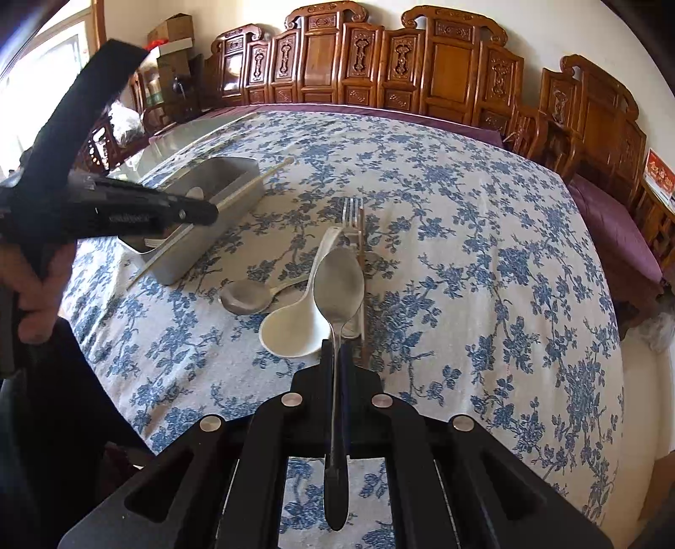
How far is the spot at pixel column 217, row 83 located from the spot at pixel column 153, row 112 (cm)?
52.6

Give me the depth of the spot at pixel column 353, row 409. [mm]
78

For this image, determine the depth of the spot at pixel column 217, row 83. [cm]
136.8

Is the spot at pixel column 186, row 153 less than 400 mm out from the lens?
No.

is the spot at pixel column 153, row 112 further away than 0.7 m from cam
Yes.

